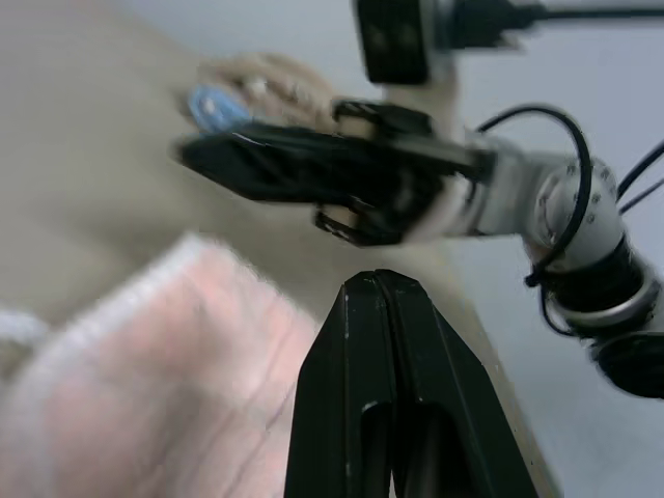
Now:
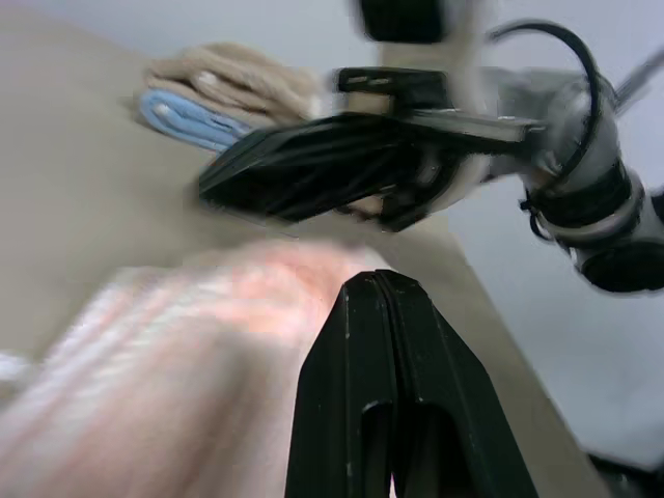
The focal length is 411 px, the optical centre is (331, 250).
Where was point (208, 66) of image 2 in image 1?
[259, 74]
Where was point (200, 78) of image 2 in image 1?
[251, 84]
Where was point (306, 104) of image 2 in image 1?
hidden
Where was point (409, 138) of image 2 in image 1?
moved
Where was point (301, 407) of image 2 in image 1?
on the gripper
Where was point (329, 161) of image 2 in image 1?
moved
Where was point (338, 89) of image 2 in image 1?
moved
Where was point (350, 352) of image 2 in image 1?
on the gripper
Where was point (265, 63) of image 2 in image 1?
[313, 81]
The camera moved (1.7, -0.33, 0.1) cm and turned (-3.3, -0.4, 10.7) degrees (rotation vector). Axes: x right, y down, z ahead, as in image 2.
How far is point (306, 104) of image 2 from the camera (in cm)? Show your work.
In image 1: hidden, so can't triangulate
Estimated depth ~ 37.9 cm
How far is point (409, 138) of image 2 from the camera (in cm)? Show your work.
In image 1: it moved, so can't triangulate
Estimated depth ~ 15.9 cm
